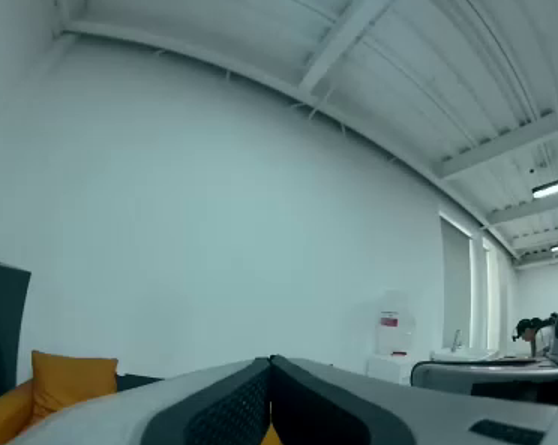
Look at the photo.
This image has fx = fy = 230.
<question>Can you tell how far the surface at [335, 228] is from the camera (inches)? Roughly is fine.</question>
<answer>Roughly 64 in</answer>
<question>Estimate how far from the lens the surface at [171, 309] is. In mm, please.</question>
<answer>Roughly 1001 mm</answer>
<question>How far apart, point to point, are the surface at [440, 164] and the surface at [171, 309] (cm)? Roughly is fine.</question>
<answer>Roughly 310 cm</answer>
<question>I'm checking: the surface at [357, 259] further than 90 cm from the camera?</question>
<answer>Yep</answer>
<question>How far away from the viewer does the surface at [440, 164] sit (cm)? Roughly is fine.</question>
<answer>Roughly 246 cm</answer>
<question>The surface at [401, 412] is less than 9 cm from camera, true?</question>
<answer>Yep</answer>
